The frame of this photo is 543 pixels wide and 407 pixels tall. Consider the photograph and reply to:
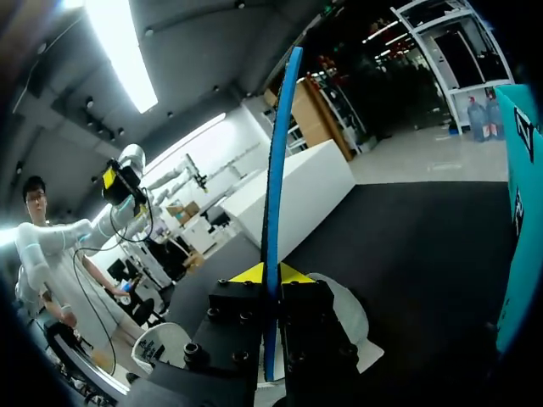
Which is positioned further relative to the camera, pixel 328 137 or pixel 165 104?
pixel 165 104

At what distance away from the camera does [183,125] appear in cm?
427.3

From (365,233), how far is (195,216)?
4.165m

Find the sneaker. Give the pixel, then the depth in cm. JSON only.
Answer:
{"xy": [347, 318], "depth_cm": 10.1}

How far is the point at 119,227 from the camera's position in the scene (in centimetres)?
49.6

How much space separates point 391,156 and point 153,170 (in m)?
5.370

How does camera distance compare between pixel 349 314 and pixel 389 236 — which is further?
pixel 389 236

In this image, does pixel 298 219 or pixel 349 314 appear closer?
pixel 349 314

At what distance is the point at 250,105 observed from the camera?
4809mm

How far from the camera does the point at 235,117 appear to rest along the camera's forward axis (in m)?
4.769

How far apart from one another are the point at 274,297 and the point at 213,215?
1.697 m

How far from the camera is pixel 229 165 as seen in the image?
3.970 m

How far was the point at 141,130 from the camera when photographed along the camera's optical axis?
3.395 m

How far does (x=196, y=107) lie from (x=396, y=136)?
4994 millimetres

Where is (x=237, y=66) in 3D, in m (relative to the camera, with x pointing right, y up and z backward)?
(-0.935, 3.490, -3.681)

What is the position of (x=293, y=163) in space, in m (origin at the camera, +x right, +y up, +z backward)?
(0.054, 0.099, -0.473)

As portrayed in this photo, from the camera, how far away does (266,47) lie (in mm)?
2893

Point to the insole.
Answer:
(276,170)

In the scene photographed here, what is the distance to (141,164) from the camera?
40.7 cm
